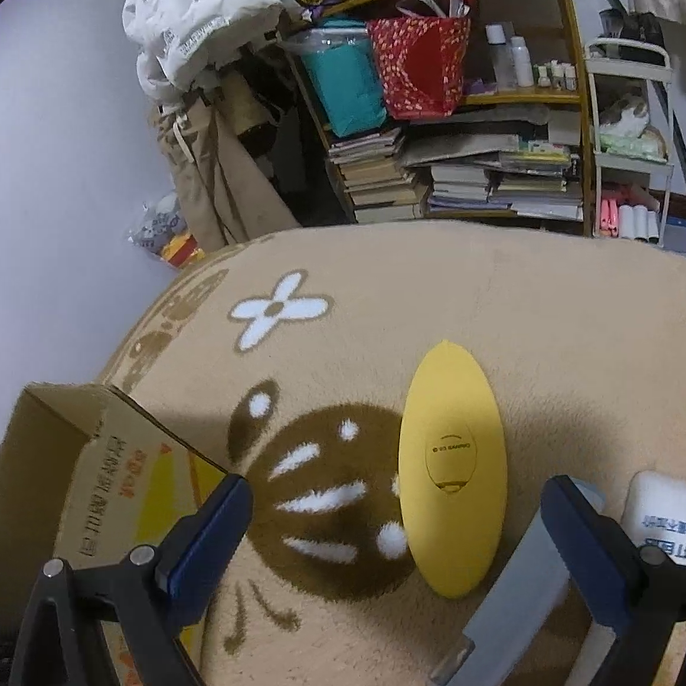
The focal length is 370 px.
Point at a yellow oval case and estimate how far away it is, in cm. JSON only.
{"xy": [451, 448], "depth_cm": 18.3}
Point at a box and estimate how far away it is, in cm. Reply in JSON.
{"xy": [91, 480], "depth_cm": 10.8}
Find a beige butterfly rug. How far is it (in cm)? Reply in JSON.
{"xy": [622, 358], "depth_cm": 19.2}
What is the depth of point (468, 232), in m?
0.308
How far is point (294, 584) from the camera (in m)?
0.165
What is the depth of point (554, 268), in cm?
25.3
